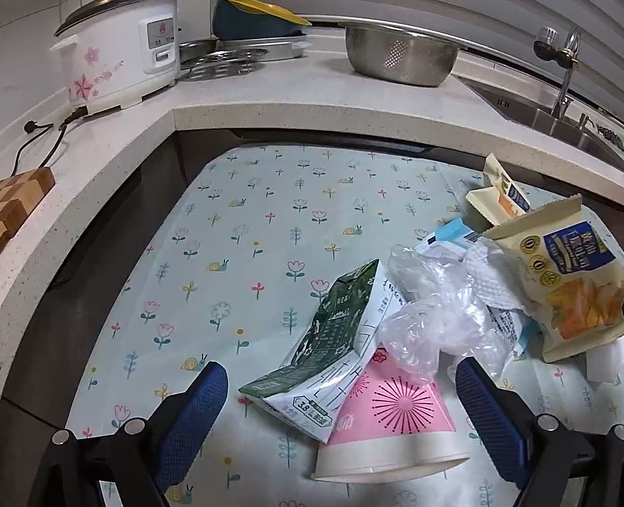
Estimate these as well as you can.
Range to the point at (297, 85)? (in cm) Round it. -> 46cm
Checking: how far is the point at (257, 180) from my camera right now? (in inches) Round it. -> 15in
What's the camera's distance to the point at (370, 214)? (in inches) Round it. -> 13in
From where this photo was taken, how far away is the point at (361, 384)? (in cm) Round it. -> 15cm
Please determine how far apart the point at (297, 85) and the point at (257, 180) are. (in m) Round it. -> 0.21m
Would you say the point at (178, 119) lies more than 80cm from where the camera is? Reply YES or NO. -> NO
